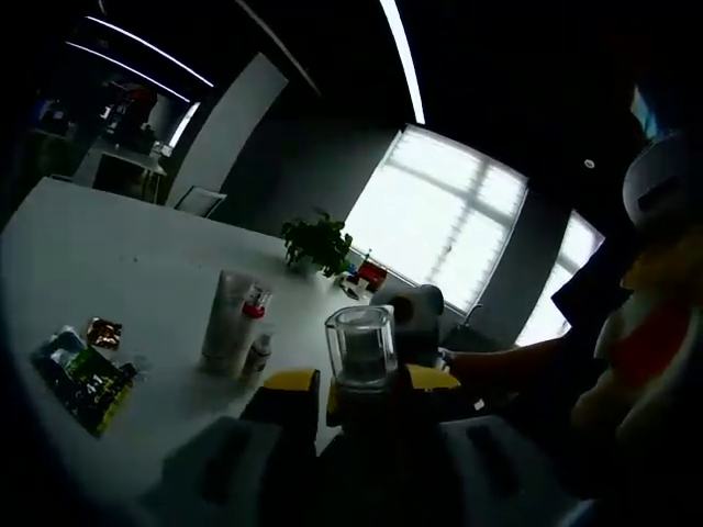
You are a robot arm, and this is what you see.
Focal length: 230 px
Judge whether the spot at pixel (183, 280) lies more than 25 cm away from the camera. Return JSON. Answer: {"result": true}
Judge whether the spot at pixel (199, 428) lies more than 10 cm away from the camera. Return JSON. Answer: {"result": true}
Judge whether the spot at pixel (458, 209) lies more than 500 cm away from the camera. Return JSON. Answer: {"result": false}
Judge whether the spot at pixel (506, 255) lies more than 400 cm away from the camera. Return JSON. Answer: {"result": false}
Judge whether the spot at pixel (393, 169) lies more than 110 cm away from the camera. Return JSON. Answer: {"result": true}
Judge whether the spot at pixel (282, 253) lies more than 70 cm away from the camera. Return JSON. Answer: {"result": true}
